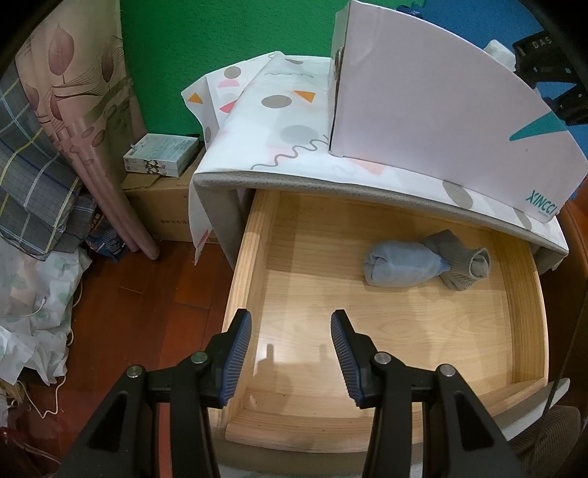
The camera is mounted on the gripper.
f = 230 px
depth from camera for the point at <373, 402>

Around 6.2 cm.

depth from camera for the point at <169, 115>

Around 45.6 cm.

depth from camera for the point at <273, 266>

Around 26.0 cm.

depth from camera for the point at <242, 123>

Around 17.4 cm.

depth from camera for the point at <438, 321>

Around 23.1 cm.

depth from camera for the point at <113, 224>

Around 46.3 cm.

